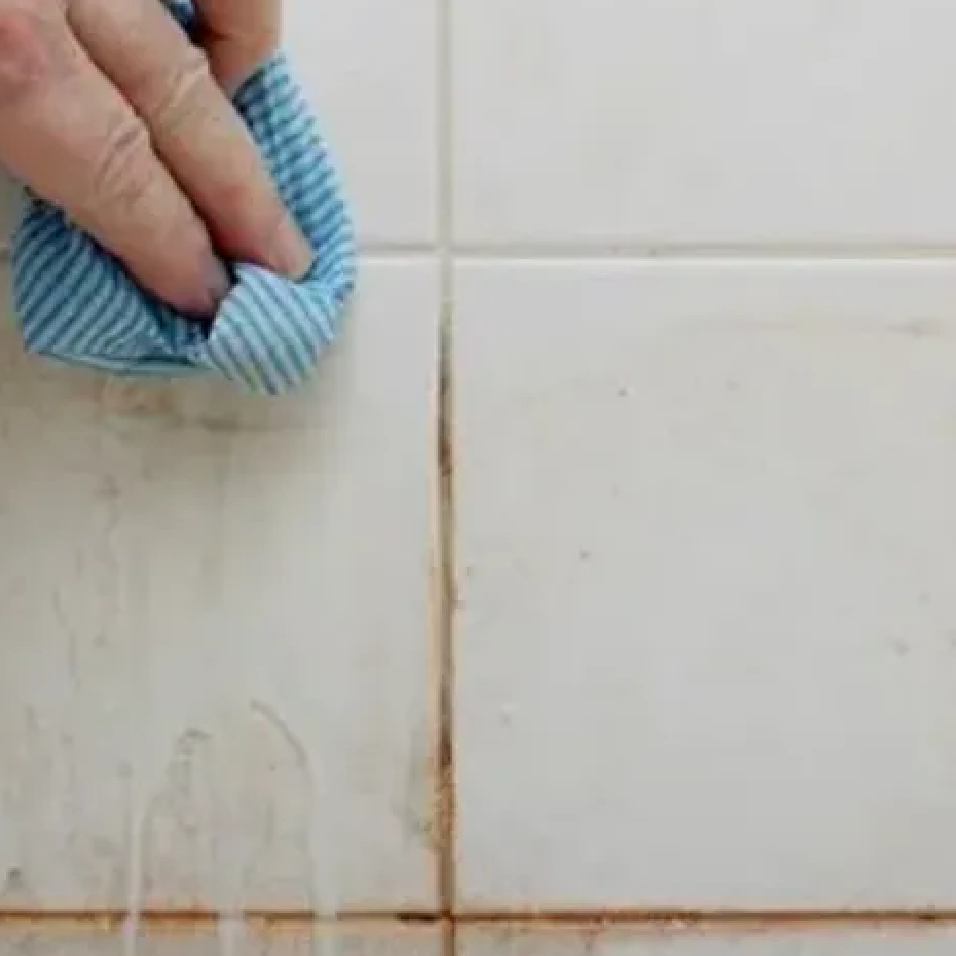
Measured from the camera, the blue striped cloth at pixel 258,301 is 729 millimeters away.
